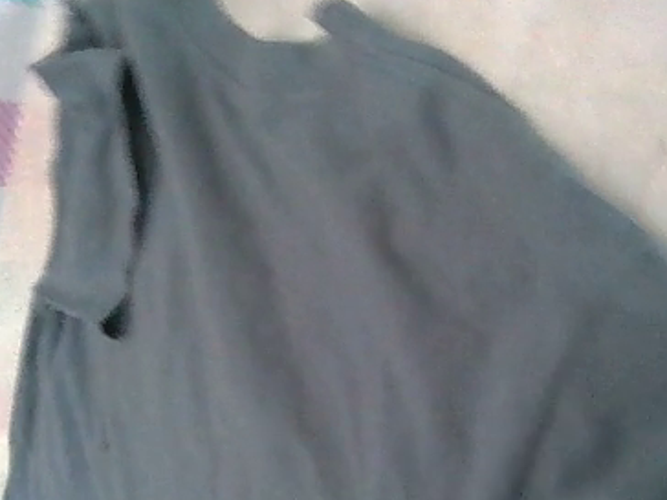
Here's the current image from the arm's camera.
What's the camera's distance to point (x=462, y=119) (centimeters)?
Approx. 28.8 centimeters
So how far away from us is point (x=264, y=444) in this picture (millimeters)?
Approx. 377 millimeters
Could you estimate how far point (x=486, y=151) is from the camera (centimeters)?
Approx. 28.0 centimeters
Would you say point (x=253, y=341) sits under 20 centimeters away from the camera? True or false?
False
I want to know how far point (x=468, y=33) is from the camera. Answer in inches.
Approx. 11.3 inches
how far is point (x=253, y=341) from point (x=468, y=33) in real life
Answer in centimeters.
Approx. 18.9 centimeters
